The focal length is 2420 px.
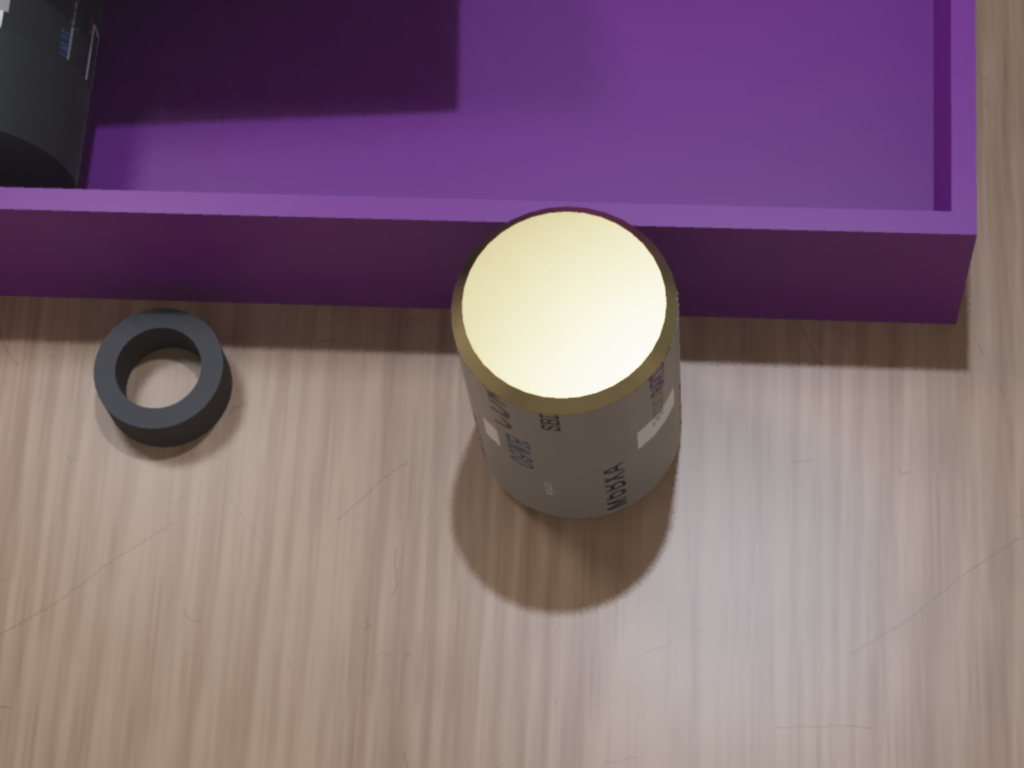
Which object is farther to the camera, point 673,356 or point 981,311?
point 981,311

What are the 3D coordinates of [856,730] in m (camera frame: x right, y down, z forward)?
(0.119, 0.119, 0.834)

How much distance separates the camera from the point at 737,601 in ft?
2.804

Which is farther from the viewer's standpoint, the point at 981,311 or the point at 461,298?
the point at 981,311

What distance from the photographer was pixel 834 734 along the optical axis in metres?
0.834

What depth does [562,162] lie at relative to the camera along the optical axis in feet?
3.029

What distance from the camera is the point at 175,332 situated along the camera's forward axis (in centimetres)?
89.3

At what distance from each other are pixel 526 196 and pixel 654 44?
8.1cm

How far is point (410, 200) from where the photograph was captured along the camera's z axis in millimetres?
841

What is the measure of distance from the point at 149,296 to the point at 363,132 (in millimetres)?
104

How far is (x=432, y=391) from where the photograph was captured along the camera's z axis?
0.894 metres

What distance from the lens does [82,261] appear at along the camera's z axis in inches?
34.98

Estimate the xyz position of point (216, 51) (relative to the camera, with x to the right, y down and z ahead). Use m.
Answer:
(-0.116, -0.131, 0.954)

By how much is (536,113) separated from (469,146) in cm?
2.9

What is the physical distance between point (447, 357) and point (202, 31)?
0.567ft

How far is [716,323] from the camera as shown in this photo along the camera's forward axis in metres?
0.896

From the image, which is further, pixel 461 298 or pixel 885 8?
pixel 885 8
